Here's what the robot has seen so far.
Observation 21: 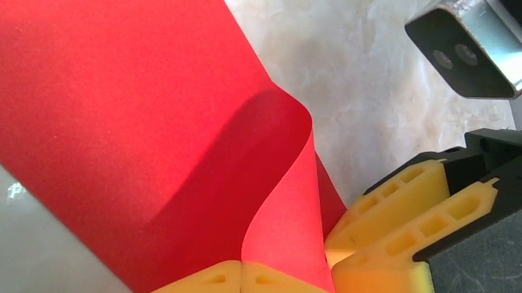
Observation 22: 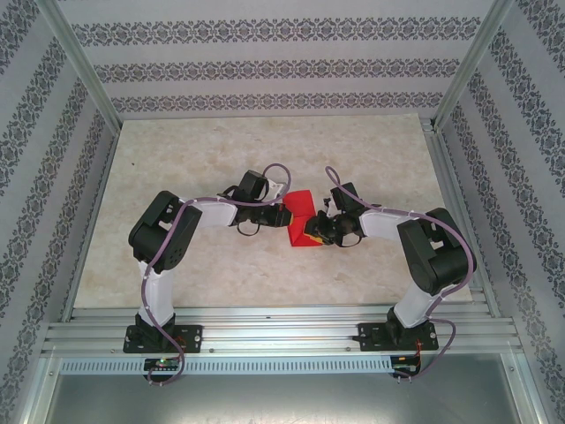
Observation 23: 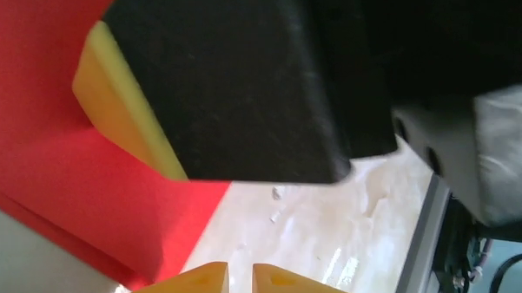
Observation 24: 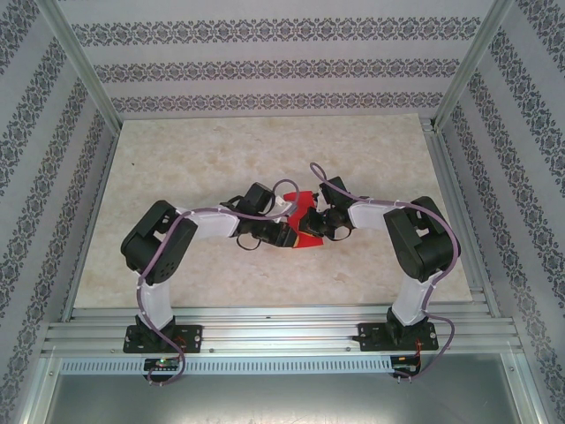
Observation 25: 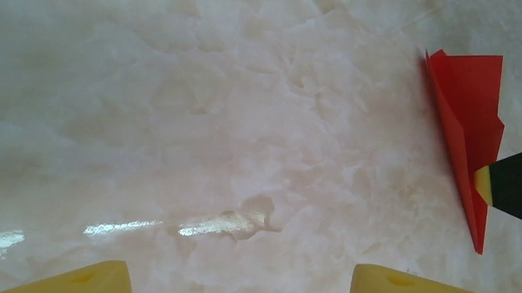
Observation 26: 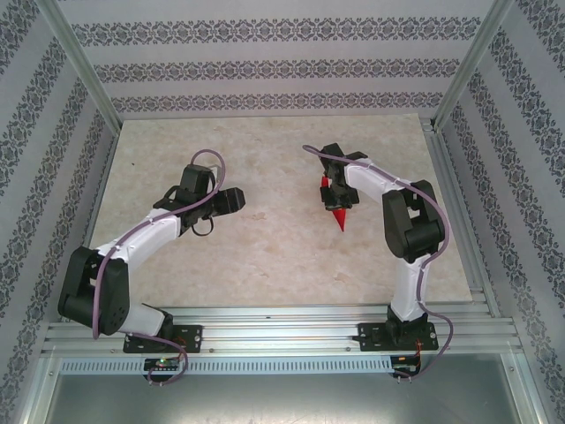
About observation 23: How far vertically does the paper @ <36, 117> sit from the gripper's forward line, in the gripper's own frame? The TCP, moving up or down in the tool frame to center on the paper @ <36, 117>, needs to go 42 millimetres up.
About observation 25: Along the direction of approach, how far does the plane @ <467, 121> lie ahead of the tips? Ignoring sideways offset, the plane @ <467, 121> is ahead of the fingertips along the gripper's axis by 245 millimetres.
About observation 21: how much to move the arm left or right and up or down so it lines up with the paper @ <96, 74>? The in-plane displacement between the gripper axis and the paper @ <96, 74> amounts to 41 millimetres left and 50 millimetres up.
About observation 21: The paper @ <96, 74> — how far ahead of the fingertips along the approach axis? In the gripper's forward direction, the gap from the tips to the paper @ <96, 74> measures 27 millimetres.
